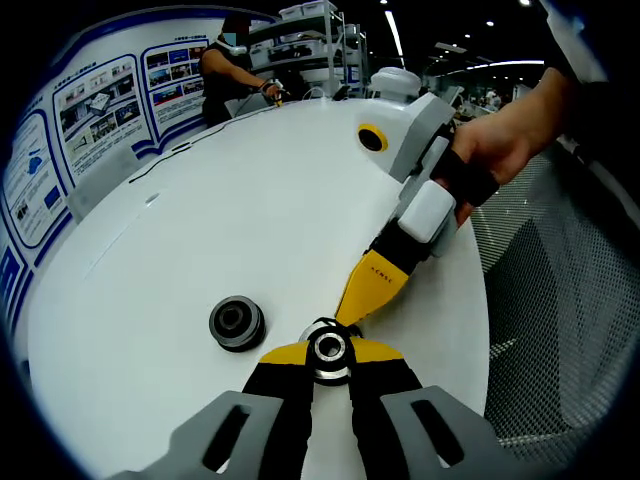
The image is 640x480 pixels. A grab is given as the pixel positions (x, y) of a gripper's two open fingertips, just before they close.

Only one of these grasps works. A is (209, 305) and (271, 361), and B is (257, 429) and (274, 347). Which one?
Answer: A

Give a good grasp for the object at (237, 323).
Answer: [[211, 354], [267, 299]]

